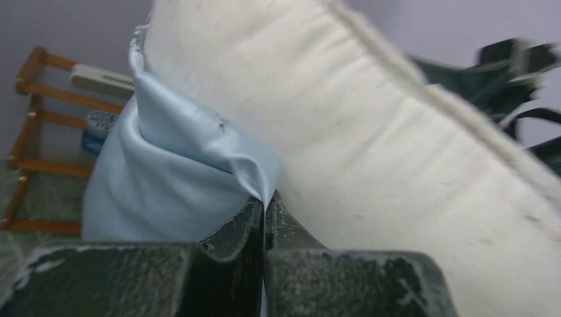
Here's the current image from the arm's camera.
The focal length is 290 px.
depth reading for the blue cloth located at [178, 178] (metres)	0.131
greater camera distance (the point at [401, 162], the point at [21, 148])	point at [21, 148]
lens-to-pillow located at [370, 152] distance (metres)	0.137
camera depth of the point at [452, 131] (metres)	0.141
